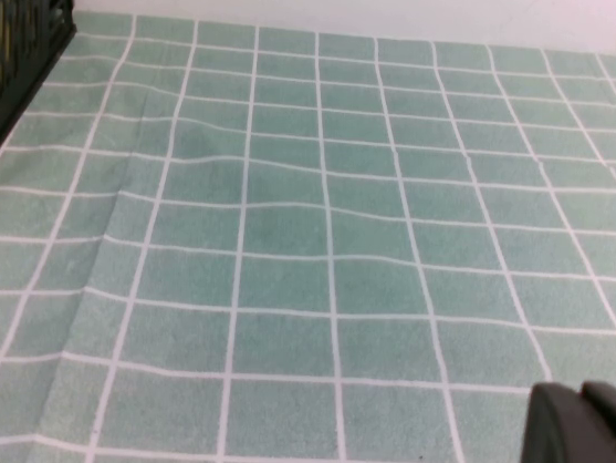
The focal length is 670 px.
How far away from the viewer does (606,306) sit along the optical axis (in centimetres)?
36.4

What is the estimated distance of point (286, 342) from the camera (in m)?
0.312

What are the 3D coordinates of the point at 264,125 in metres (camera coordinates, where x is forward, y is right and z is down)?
(0.448, -0.029, -0.071)

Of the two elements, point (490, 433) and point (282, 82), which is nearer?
point (490, 433)

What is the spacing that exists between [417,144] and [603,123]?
16.0 cm

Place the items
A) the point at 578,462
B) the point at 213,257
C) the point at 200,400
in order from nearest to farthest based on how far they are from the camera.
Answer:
the point at 578,462
the point at 200,400
the point at 213,257

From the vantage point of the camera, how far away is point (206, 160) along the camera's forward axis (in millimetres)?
409

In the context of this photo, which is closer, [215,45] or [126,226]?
[126,226]

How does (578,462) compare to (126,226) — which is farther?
(126,226)

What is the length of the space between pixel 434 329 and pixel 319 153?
0.153 meters

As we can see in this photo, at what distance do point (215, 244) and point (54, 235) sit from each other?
81 millimetres

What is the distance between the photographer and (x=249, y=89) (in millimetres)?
481

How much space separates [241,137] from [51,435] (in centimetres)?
23.1

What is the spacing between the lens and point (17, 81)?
1.341 feet

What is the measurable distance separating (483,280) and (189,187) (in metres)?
0.174

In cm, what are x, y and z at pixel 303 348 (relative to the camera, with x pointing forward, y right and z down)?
(31.1, -0.2, 5.5)

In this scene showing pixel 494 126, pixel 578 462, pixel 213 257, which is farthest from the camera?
pixel 494 126

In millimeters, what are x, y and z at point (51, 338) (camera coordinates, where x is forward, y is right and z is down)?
(295, -113, 47)

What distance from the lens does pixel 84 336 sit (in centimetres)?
29.7

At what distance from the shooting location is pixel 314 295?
33.8 cm

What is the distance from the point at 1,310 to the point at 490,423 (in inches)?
8.81

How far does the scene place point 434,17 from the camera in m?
0.561

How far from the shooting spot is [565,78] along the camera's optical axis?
559 mm
